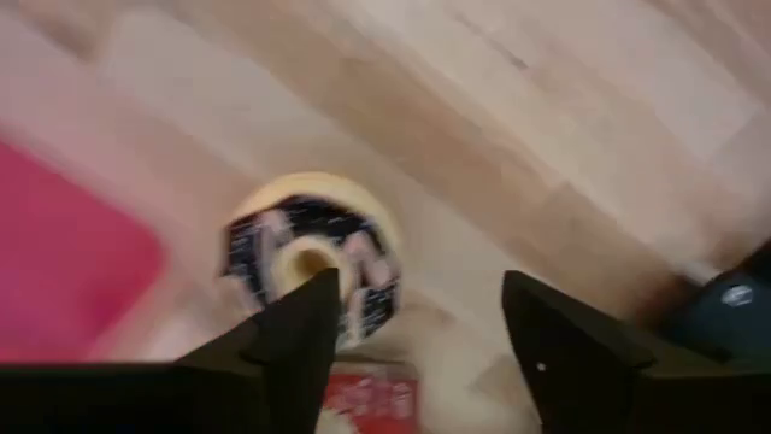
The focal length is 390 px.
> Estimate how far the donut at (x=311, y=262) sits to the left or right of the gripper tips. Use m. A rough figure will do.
left by 0.04 meters
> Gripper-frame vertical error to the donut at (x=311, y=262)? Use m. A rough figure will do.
down by 0.02 meters
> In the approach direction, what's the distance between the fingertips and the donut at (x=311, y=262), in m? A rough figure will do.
0.05 meters
